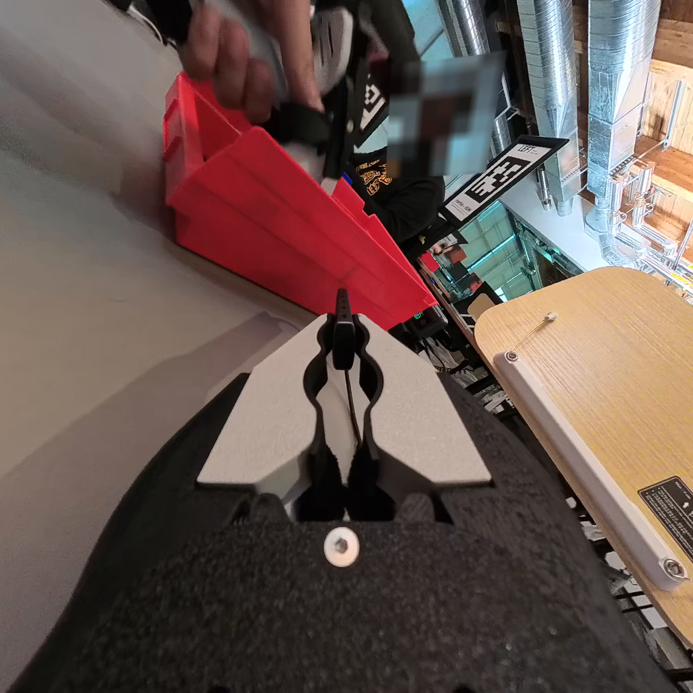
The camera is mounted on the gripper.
Check: the surface at column 7, row 220 nearer than 3.4 inches to camera? Reply YES or NO.
NO

Check: the surface at column 271, row 318 nearer than 16 inches to camera? Reply YES or NO.
YES

Check: the surface at column 86, row 679 nearer than 3 inches to camera? Reply YES or NO.
YES

Check: the surface at column 685, row 613 nearer than 3 inches to camera? Reply YES or NO.
NO

Check: the surface at column 535, row 77 nearer than 200 inches to camera? Reply YES or NO.
YES

Check: the surface at column 218, row 160 nearer than 10 inches to camera? Reply YES or NO.
YES

Distance from the surface at column 218, row 160 to the surface at column 430, row 195?
45.1 inches

